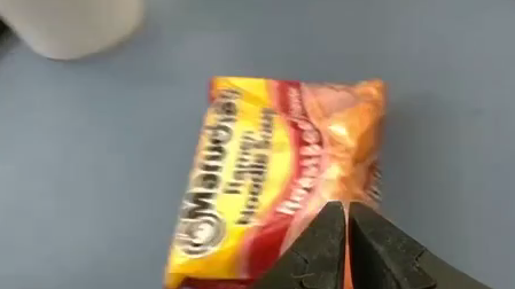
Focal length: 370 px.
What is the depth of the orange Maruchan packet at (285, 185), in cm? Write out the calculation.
Real size ≈ 9.1 cm
Edges: (189, 183), (375, 188)
Size in pixels = √((375 - 189)² + (188 - 183)²) = 186 px
Depth = focal length · real size / size in pixels = 370 · 9.1 / 186 = 18.1 cm
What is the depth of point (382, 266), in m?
0.069
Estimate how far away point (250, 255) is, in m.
0.161
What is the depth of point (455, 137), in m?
0.226
